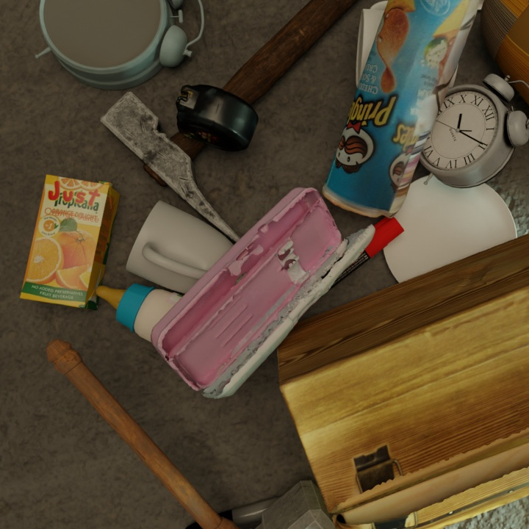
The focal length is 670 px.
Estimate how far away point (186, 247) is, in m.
0.570
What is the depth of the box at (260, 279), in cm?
57.1
